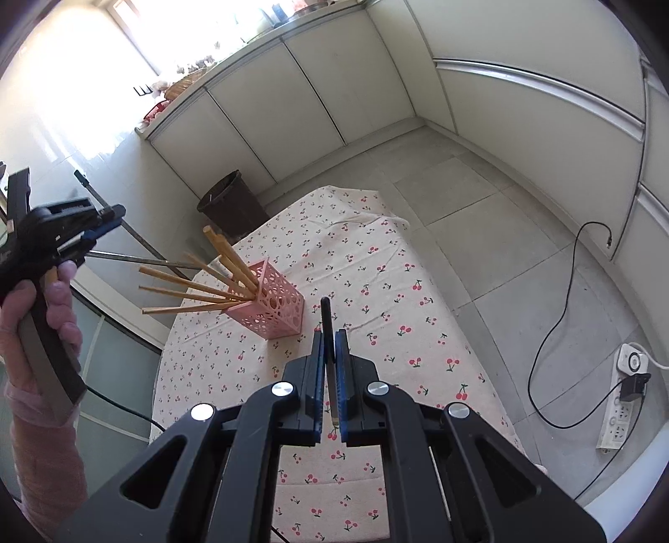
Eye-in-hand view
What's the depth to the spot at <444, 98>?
The z-distance from the camera to the spot at <444, 98> is 71.3 centimeters.
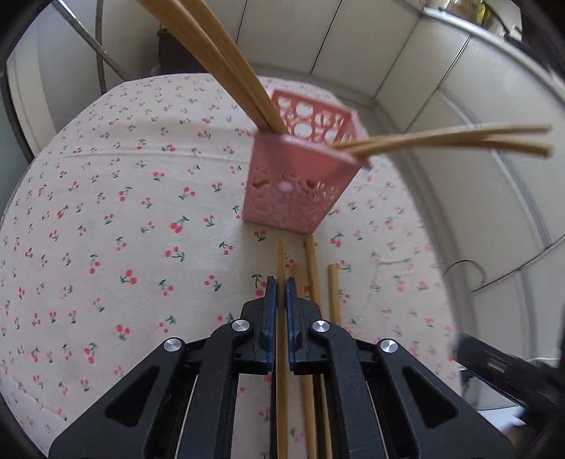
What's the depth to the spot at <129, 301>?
The z-distance from the camera to the spot at <129, 301> is 13.4 centimeters.
